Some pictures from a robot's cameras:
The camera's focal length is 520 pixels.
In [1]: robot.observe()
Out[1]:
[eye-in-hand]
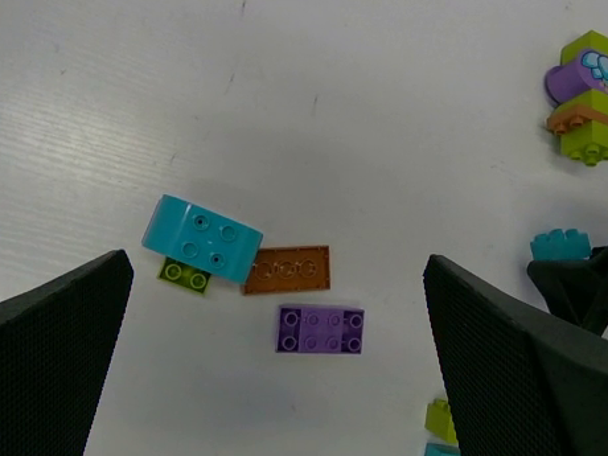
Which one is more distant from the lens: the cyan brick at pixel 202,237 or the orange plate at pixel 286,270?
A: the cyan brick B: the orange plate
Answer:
B
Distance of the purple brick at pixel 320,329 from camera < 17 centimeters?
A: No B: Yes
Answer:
A
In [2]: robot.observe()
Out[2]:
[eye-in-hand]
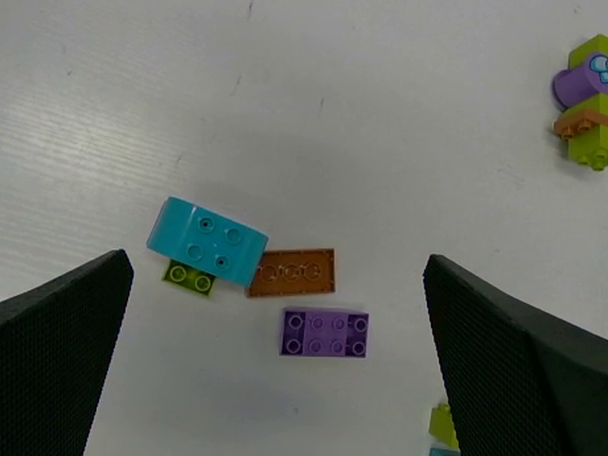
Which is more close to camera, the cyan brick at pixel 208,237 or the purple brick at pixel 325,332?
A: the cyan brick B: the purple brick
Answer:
A
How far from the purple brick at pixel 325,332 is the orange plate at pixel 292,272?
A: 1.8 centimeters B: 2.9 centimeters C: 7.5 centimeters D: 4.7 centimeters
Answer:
D
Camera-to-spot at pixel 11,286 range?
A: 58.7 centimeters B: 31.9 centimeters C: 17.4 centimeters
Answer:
B
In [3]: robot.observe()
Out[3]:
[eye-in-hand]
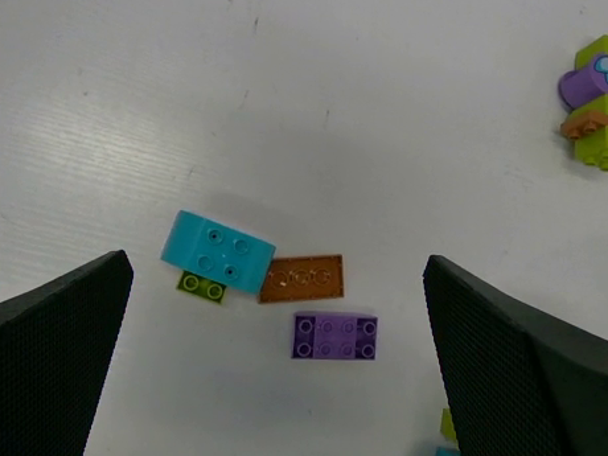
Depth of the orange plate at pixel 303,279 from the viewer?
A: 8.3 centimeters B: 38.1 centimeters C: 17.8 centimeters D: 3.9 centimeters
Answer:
B
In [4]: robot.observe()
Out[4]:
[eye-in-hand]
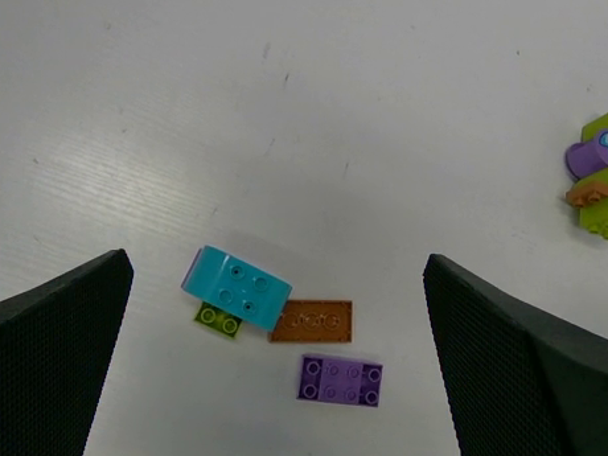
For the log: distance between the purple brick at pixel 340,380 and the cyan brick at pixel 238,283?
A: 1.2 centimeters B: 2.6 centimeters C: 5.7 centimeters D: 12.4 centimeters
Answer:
D
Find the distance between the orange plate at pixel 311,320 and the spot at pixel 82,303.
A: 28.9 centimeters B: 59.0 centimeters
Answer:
A
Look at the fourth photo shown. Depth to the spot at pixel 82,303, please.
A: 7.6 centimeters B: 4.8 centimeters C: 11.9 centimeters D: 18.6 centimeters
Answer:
C
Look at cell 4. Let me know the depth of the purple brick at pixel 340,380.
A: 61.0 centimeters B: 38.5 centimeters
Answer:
B
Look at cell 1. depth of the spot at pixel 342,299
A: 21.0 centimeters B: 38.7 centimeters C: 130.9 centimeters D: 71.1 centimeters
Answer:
B
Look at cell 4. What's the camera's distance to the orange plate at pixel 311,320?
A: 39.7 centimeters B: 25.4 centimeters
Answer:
A
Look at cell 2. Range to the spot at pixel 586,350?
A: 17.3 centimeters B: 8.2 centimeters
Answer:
B
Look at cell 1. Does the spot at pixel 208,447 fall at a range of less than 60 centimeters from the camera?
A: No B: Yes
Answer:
B
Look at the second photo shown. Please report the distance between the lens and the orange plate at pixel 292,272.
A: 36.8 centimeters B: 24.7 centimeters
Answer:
A
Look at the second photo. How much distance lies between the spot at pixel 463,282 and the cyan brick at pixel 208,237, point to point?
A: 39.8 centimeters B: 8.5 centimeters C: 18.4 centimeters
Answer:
C
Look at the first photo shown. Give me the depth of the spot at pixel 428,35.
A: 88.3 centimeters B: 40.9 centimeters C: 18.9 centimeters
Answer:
B
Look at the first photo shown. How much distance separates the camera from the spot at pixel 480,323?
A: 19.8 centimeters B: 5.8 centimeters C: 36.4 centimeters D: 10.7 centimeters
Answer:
D
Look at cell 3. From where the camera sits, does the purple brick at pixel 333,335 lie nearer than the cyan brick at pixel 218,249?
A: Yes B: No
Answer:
B
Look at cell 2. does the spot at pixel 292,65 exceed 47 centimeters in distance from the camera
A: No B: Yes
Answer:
A
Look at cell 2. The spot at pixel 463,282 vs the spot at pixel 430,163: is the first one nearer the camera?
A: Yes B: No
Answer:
A
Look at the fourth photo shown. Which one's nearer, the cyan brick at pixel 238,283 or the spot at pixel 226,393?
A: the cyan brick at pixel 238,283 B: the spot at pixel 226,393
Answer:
A
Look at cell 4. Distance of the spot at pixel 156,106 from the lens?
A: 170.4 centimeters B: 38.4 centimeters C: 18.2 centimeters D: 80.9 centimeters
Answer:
B
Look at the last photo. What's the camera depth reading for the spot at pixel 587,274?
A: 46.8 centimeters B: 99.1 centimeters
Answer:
A
